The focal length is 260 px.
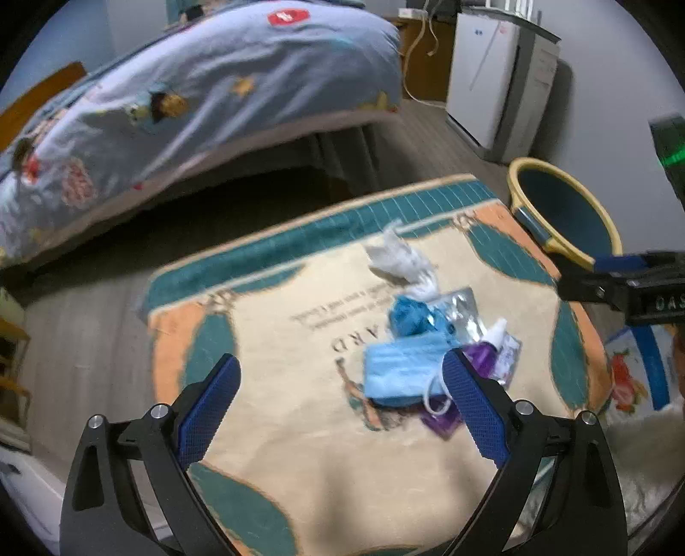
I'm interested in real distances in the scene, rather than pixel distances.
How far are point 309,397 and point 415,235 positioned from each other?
0.22 metres

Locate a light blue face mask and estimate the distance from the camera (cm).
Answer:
(403, 370), 19.8 cm

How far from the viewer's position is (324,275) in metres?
0.29

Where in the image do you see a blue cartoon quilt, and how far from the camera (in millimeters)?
[193,94], 341 millimeters

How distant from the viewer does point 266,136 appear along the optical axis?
1.331ft

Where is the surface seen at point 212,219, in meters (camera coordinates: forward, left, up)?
(0.678, 0.374, 0.183)

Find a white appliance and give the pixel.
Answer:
(501, 77)

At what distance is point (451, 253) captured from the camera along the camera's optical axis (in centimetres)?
29.7

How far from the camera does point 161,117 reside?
354mm

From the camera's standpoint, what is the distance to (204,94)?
34.5 cm

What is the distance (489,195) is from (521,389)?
0.938 ft

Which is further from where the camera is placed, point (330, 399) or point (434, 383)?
point (330, 399)

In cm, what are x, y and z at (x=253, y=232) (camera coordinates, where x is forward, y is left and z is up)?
(64.2, 22.8, 13.0)

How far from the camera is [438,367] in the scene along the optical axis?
0.18m

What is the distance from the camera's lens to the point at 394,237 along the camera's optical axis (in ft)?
0.86

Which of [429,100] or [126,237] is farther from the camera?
[429,100]

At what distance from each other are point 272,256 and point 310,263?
0.148 feet

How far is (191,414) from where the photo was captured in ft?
0.21

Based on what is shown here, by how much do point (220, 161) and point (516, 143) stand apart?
994 mm
